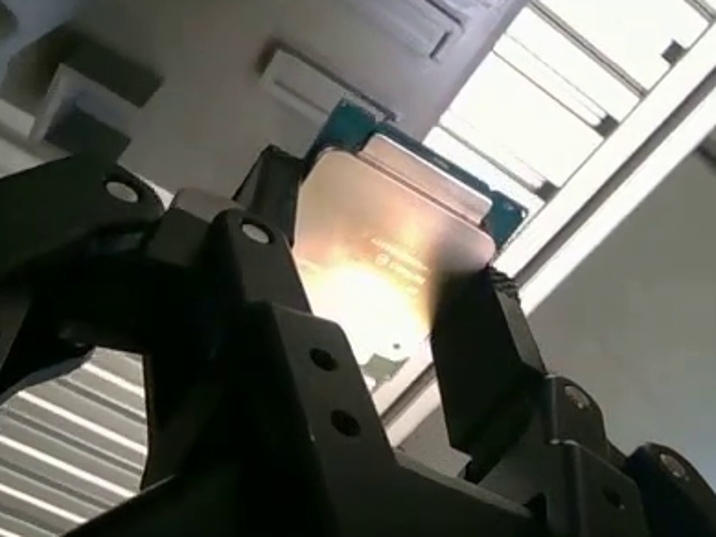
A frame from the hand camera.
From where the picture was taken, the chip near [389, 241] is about 0.142 m away.
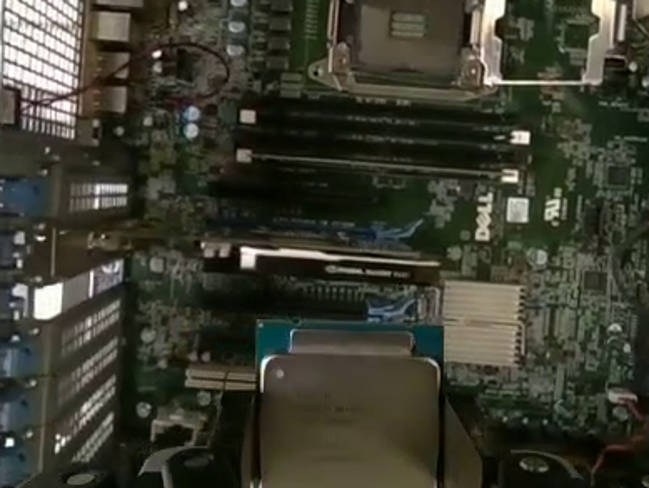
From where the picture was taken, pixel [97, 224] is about 0.302 m away.
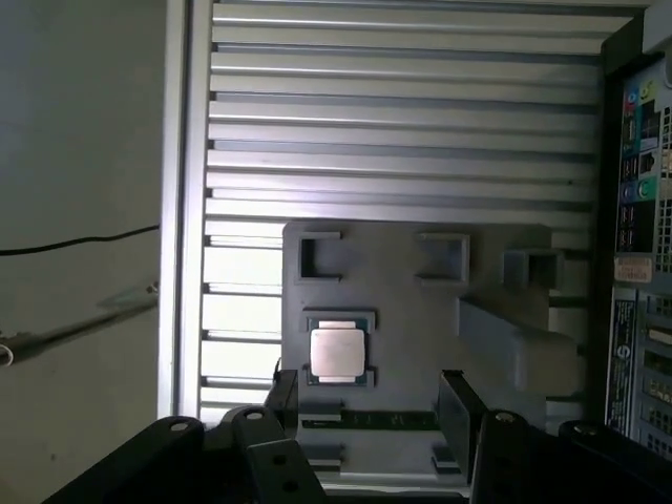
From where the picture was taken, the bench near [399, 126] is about 0.339 m away.
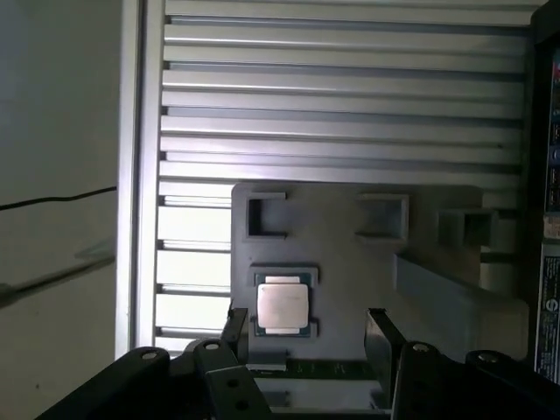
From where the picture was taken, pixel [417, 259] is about 0.299 m away.
